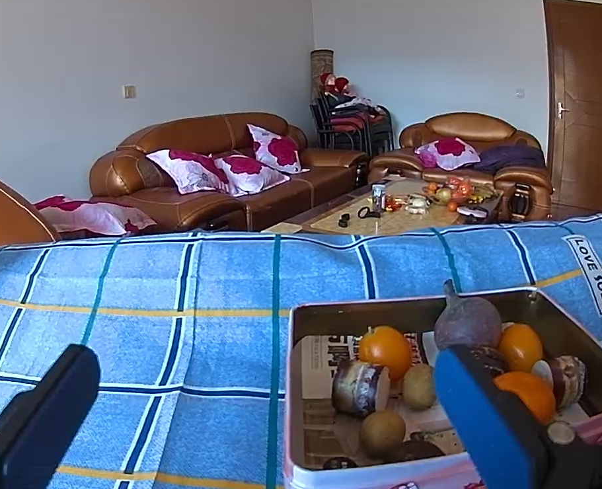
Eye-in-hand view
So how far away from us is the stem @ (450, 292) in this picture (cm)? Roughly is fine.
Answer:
29 cm or so.
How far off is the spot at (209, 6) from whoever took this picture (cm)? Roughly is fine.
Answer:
288 cm or so.
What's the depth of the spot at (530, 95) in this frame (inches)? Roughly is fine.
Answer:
I'd estimate 131 in.
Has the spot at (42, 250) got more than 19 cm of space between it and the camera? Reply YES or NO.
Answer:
YES
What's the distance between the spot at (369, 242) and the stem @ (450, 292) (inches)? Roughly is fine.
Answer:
They're about 4 in apart.
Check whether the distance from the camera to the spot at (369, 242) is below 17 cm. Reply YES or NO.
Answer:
NO
